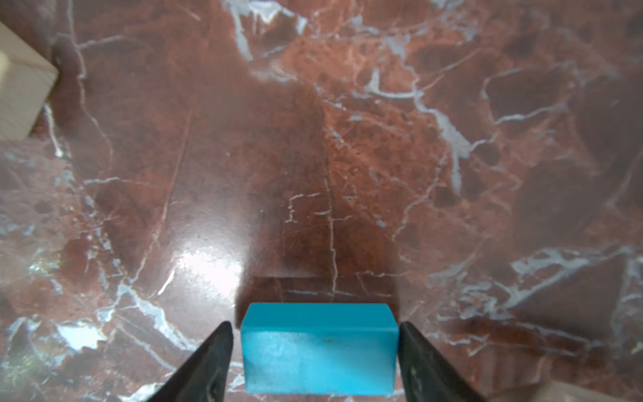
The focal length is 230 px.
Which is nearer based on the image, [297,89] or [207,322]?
[297,89]

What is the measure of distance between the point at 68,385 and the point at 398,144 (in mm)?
188

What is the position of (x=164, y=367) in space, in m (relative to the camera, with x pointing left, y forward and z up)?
(0.072, 0.108, -0.074)

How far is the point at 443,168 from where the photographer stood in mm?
85

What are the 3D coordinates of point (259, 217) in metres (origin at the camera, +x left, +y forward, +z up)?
(0.022, 0.091, -0.006)

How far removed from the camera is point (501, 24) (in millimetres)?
74

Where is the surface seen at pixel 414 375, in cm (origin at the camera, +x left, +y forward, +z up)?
(-3.3, 7.5, -5.4)

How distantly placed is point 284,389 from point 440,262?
0.261ft

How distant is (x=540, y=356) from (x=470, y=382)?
32mm

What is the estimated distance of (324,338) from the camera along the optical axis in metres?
0.085

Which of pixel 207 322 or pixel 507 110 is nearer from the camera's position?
pixel 507 110

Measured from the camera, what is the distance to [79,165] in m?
0.087

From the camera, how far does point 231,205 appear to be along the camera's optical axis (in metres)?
0.090

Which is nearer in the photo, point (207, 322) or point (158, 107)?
point (158, 107)

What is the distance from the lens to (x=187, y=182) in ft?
0.289

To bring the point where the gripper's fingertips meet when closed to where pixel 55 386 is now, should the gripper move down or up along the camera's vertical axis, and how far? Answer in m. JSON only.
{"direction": "down", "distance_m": 0.035}

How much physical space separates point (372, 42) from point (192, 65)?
0.205ft

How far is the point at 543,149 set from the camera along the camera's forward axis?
0.270 feet

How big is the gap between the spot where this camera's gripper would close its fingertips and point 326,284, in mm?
18

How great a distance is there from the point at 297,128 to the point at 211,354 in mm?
78

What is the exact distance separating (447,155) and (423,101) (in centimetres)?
2.1

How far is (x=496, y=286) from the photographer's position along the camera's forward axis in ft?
0.311

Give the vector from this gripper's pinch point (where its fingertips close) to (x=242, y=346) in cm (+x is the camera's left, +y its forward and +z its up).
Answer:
(2.8, -0.8, -0.1)

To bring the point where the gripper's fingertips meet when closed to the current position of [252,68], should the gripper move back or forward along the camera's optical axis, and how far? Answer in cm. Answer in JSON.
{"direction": "back", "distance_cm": 1.7}

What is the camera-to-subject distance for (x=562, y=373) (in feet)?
0.338
